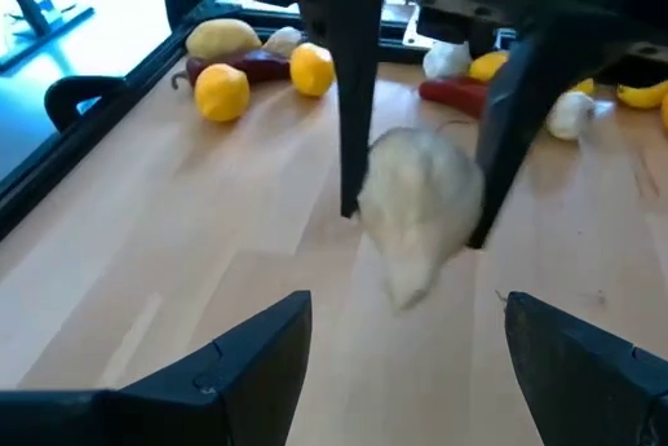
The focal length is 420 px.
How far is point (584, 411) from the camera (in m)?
0.07
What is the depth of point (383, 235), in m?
0.13
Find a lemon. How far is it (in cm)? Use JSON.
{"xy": [222, 88], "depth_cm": 41.9}
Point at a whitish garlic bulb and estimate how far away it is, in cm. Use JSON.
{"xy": [420, 195], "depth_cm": 12.3}
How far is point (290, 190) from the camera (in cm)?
37.6
